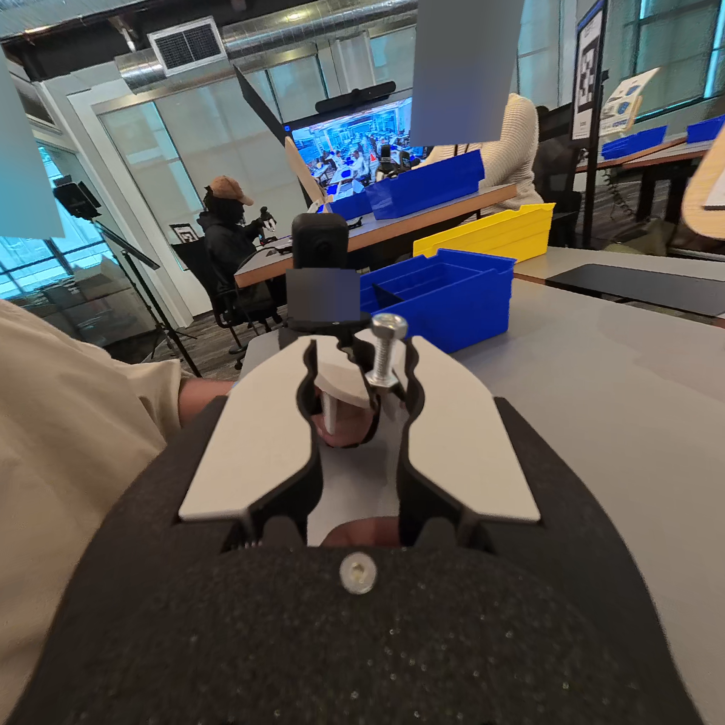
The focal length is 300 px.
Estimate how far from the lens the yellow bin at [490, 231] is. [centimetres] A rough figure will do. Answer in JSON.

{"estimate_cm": 63}

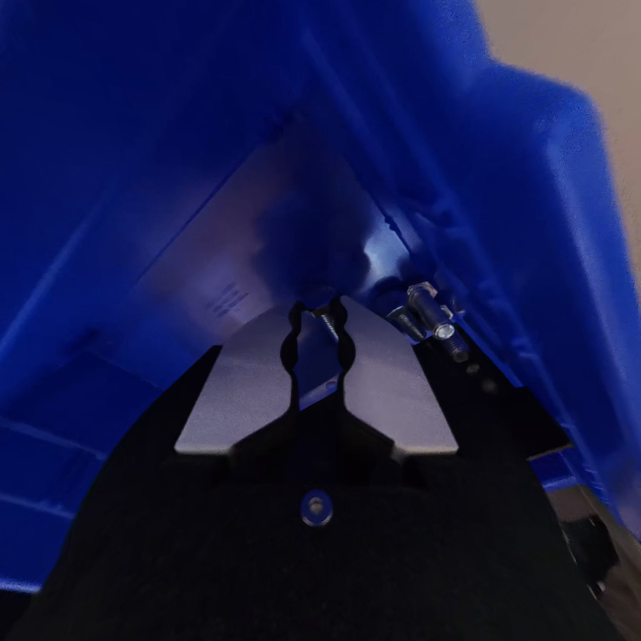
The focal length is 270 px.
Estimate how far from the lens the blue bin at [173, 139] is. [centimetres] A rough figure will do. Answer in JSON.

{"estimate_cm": 7}

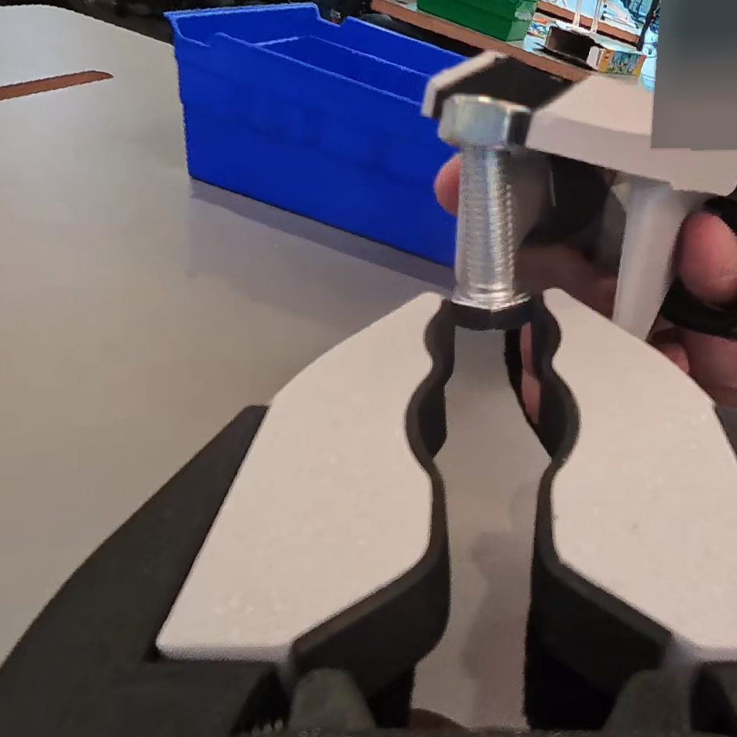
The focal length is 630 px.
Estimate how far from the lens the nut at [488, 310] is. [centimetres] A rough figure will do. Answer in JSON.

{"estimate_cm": 12}

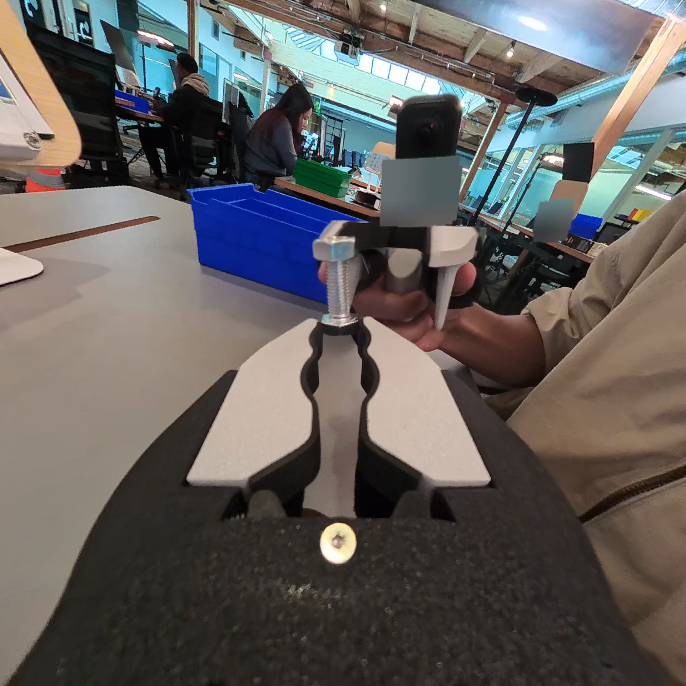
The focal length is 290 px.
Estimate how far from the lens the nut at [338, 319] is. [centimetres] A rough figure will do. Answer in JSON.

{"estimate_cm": 13}

